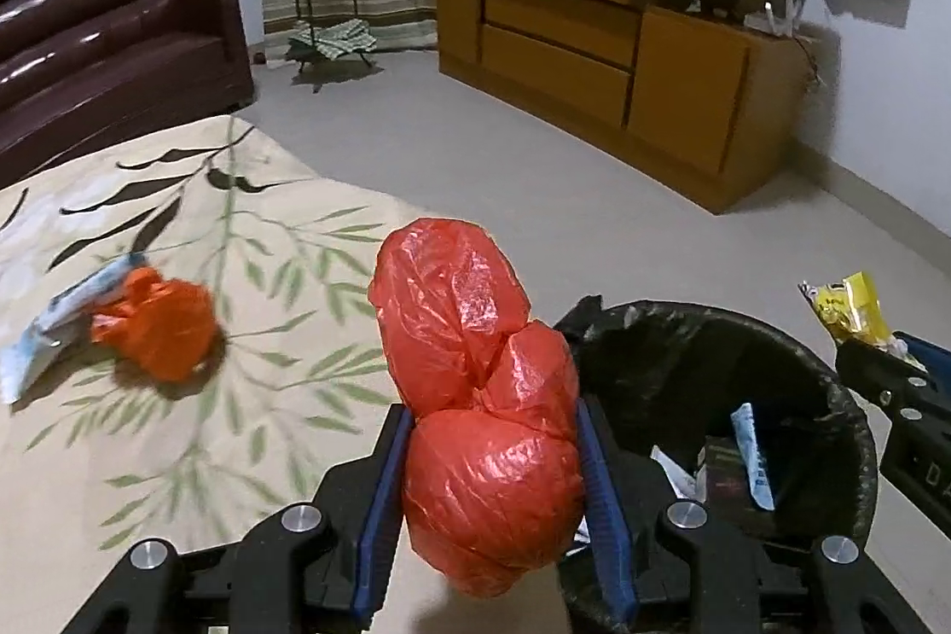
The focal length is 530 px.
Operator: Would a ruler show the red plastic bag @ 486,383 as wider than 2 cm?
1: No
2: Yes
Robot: 2
